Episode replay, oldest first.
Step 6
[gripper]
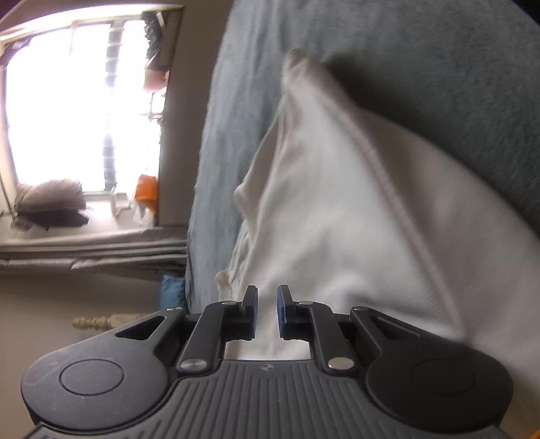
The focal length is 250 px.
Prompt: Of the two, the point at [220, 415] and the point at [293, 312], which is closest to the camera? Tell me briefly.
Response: The point at [220, 415] is closer to the camera.

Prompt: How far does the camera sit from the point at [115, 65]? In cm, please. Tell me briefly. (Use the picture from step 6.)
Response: I'd say 129.7 centimeters.

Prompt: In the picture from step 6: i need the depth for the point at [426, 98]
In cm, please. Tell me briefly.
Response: Roughly 8.2 centimeters.

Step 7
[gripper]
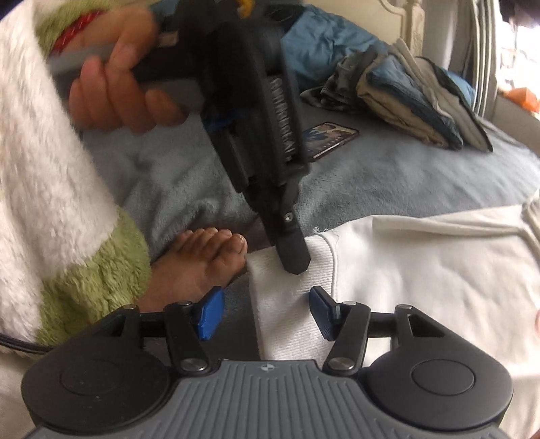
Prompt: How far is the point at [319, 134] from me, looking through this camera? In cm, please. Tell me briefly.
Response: 39.7 centimeters, roughly.

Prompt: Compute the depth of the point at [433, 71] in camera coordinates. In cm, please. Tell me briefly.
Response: I'd estimate 38.9 centimeters.

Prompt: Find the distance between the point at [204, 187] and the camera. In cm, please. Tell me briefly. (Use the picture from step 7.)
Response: It's 30.2 centimeters away.

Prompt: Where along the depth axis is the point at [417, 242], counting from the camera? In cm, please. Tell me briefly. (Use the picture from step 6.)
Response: About 9.1 centimeters.

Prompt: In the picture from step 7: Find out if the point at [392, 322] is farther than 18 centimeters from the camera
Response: Nope

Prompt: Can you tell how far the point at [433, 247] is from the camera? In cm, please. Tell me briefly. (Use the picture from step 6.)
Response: It's 8.5 centimeters away.

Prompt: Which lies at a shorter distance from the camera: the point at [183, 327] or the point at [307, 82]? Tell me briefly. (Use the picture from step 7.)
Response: The point at [183, 327], I think.

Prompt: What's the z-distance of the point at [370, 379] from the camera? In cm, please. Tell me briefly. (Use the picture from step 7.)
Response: About 4.9 centimeters from the camera.

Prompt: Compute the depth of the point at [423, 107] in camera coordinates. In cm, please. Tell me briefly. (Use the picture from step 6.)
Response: 8.4 centimeters.

